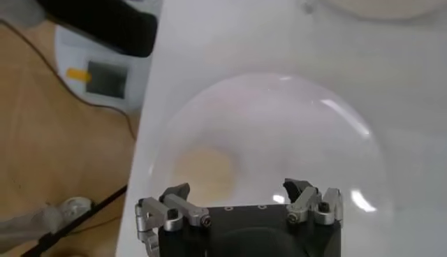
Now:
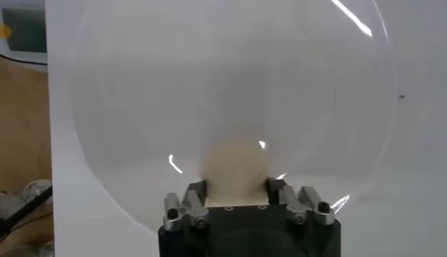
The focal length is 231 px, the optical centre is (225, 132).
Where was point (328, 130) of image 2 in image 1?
hidden
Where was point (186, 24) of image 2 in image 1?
[234, 134]
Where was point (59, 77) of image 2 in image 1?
[142, 156]
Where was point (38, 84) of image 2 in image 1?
[97, 116]
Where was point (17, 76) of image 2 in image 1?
[83, 107]
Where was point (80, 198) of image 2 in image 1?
[138, 244]
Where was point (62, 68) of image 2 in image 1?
[146, 150]
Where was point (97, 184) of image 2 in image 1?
hidden
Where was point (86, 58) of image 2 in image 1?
[165, 149]
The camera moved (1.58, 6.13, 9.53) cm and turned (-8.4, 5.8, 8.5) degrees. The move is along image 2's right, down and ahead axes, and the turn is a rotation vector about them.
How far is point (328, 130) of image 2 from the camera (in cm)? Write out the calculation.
In image 1: hidden, so can't triangulate
Estimated depth: about 24.8 cm
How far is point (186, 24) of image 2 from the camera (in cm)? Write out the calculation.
In image 1: (234, 134)
Lens distortion: small
Without the rotation = (234, 134) rotated by (8.4, -5.8, -8.5) degrees = (208, 100)
Shift in y = 100 - 24 = 76 px
Pixels from centre = 100 - 132 = -32 px
Depth = (focal length * move down - pixels from centre * move ahead) / shift = (231 * 6.13 - (-32) * 9.53) / 76 = (1416.03 - (-304.96)) / 76 = 1720.99 / 76 = 22.6 cm
